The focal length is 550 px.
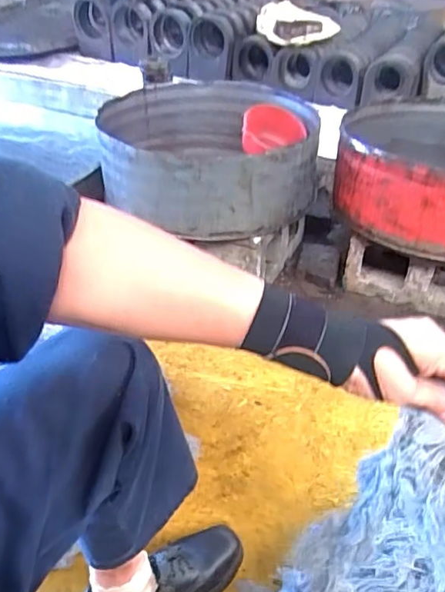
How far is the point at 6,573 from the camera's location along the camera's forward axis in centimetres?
45.5

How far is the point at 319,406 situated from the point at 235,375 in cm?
20.2

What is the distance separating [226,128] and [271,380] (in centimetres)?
87.5

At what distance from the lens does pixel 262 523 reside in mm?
911

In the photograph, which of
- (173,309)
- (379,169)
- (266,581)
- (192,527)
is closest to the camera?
(173,309)

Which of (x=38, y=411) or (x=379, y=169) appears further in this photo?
(x=379, y=169)

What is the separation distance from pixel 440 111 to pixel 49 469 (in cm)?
147.0

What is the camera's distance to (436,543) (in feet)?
1.287

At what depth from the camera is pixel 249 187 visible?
4.228 ft

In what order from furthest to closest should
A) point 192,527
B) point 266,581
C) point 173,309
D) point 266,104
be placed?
point 266,104
point 192,527
point 266,581
point 173,309

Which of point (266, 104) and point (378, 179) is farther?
point (266, 104)

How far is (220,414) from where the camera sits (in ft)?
3.647

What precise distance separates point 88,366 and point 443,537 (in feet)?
1.142

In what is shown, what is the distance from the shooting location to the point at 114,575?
679 mm

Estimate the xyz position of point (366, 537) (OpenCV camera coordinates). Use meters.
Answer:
(0.130, 0.218, 0.465)

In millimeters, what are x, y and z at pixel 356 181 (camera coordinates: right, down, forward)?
(315, -262, 1323)

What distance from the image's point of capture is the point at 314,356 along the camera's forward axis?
0.381 metres

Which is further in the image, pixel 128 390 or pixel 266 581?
pixel 266 581

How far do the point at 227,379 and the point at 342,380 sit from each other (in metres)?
0.797

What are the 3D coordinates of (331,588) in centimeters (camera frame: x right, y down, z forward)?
(11.0, 29.7, 51.7)

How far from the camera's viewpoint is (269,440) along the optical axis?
41.49 inches

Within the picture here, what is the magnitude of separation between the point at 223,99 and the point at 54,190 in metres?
1.474

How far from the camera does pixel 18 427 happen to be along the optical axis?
0.484m
